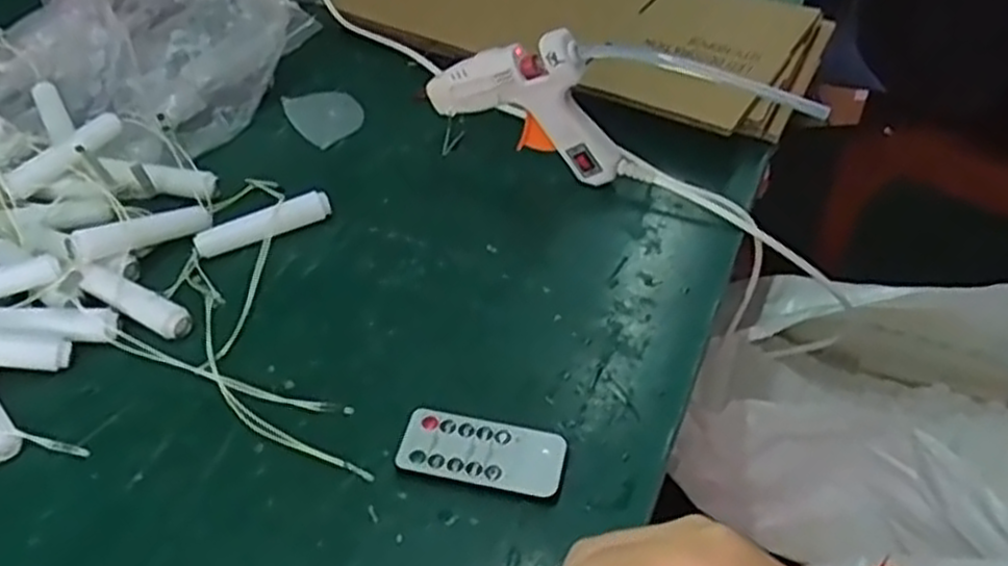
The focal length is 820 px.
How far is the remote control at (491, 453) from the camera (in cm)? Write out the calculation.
Opposite edges: (402, 435), (563, 468)
Physical span parallel to the image plane ≈ 8.5 cm
Span in pixels = √((563 − 402)² + (468 − 435)²) = 164 px
Depth = focal length × physical span ÷ span in pixels = 820 × 8.5 ÷ 164 = 42.5 cm
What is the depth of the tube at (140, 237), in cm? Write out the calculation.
Opposite edges: (69, 249), (212, 219)
Physical span parallel to the image plane ≈ 9.3 cm
Span in pixels = √((212 − 69)² + (249 − 219)²) = 146 px
Depth = focal length × physical span ÷ span in pixels = 820 × 9.3 ÷ 146 = 52.2 cm
